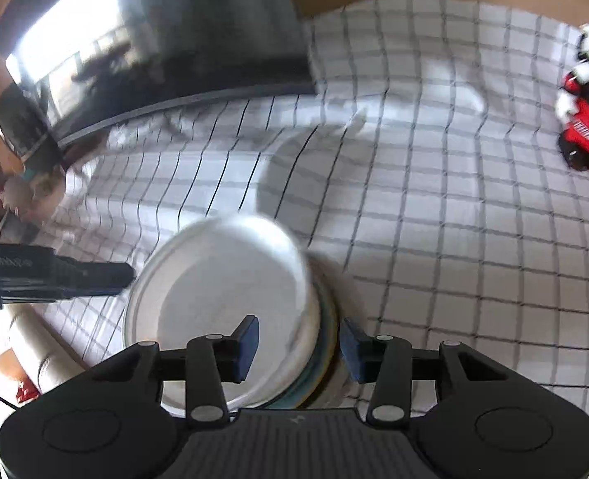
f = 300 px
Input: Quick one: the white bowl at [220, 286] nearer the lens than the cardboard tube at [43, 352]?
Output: yep
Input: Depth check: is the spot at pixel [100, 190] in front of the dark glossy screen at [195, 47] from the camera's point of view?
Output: nope
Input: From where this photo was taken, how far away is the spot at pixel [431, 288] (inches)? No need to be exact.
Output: Around 11 inches.
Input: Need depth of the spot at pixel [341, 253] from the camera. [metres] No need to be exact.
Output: Looks like 0.34 metres.
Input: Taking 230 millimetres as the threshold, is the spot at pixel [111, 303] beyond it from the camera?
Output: yep
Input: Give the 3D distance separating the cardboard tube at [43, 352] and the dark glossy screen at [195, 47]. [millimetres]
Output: Around 497 millimetres, point to point.
